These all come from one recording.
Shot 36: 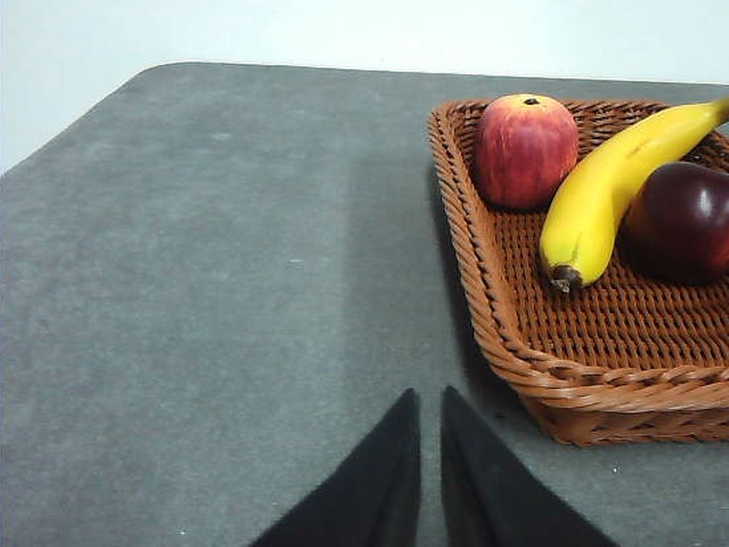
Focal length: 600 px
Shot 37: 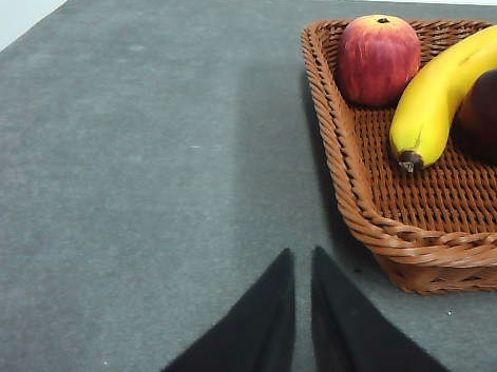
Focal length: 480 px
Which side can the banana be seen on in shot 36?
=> Right.
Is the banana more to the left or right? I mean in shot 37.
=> Right.
